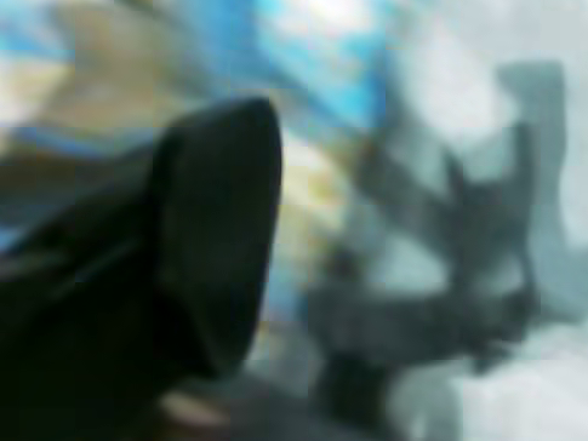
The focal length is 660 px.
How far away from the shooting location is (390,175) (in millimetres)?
168

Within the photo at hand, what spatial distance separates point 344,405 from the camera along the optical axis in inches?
6.81

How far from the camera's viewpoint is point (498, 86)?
166 mm

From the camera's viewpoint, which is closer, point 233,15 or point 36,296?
point 36,296

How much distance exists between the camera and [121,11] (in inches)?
6.45

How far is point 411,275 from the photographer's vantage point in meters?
0.170

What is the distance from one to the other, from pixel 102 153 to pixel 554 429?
13.5 cm

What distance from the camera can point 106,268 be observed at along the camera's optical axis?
8.2 cm

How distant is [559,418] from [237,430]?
85 millimetres

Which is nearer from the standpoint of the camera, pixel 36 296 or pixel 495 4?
pixel 36 296

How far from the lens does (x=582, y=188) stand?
6.61 inches

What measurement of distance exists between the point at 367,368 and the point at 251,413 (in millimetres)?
30

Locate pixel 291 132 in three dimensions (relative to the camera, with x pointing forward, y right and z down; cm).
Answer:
(16.7, 0.0, -2.2)

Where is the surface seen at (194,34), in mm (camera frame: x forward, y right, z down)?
(165, -22, -44)

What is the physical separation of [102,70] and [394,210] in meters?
0.075

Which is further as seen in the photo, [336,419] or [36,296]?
[336,419]

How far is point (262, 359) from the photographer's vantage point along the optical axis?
0.172 meters

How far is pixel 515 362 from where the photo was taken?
0.172 m

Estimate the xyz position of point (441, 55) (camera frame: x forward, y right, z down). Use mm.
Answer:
(165, 38, -43)

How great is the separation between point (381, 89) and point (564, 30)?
53 millimetres
